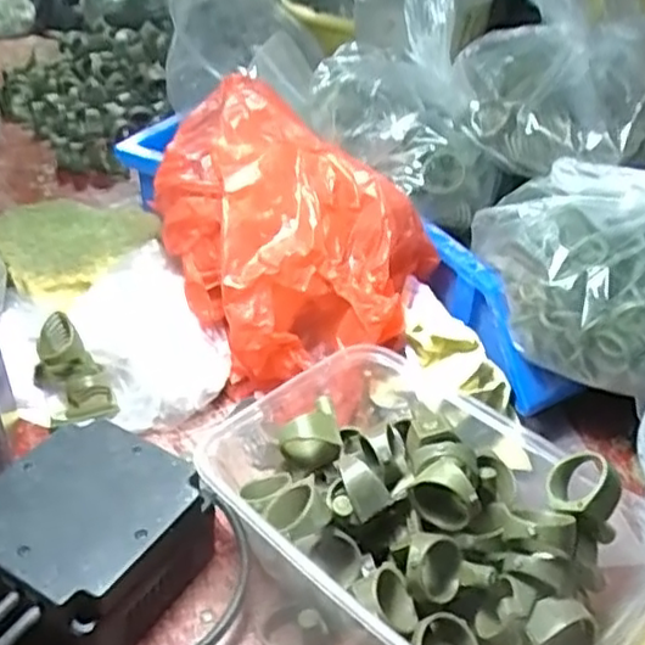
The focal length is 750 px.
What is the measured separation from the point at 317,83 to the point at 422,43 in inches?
2.82

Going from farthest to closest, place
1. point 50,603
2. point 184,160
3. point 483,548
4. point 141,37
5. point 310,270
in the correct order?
1. point 141,37
2. point 184,160
3. point 310,270
4. point 483,548
5. point 50,603

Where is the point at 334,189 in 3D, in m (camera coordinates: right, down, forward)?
(0.005, -0.064, 0.369)

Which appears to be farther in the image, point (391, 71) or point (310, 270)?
point (391, 71)

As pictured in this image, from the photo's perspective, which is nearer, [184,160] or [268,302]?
[268,302]

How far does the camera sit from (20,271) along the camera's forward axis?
425 millimetres

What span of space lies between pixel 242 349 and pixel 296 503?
102mm

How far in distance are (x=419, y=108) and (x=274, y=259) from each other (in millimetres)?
130

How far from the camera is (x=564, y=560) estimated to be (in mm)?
268

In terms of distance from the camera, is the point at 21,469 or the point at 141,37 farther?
the point at 141,37

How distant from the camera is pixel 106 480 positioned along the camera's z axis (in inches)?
11.98

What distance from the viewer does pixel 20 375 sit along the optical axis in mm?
397

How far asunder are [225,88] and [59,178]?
27.5 centimetres

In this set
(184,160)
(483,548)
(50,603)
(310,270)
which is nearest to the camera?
(50,603)

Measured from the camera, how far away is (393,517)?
0.306 meters

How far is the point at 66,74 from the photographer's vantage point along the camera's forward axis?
0.758m

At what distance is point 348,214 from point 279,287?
52 mm

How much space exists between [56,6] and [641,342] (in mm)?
744

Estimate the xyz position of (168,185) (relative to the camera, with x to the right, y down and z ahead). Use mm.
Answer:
(-82, -72, 400)

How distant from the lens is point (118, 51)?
765 mm

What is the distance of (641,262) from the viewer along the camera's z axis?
0.343 metres

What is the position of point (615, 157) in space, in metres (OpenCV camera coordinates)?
(0.145, -0.082, 0.384)

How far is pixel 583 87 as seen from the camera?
405mm
